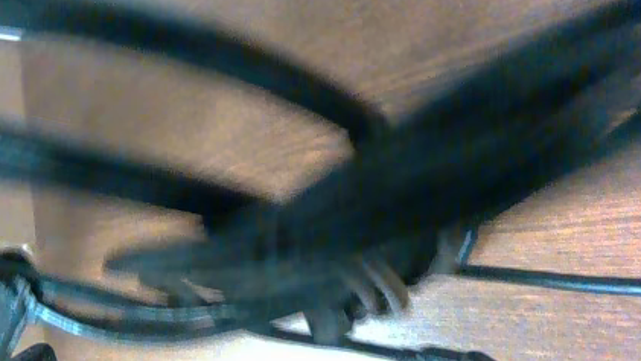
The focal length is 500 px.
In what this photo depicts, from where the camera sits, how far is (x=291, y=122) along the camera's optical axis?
0.391m

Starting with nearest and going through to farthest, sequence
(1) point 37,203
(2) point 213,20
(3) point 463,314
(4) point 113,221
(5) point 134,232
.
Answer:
(3) point 463,314
(2) point 213,20
(5) point 134,232
(4) point 113,221
(1) point 37,203

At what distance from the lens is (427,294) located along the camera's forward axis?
0.311 meters

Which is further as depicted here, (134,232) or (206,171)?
(134,232)

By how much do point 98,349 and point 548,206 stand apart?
65.0 cm

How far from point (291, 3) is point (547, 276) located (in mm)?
262

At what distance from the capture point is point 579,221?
10.01 inches

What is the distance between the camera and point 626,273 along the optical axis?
24.2cm

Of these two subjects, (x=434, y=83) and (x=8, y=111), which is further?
(x=8, y=111)

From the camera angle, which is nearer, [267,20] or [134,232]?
[267,20]

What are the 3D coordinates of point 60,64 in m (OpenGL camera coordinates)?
(-0.425, 0.189, -0.764)

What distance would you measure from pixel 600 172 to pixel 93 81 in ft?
2.069

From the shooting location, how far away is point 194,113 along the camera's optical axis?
0.488 metres

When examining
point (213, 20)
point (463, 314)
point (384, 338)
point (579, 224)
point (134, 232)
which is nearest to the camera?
point (579, 224)

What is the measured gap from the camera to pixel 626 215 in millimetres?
241

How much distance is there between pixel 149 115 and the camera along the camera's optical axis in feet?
1.816

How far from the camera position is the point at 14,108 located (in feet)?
2.981

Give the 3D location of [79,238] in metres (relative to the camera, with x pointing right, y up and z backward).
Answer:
(-0.373, -0.090, -0.725)

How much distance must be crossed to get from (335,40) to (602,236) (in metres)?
0.207

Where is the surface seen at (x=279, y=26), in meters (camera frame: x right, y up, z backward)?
(-0.034, 0.123, -0.398)

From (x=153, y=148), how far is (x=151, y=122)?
0.030 m

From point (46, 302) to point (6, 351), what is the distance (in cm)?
1.7

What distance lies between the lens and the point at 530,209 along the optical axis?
0.884 feet
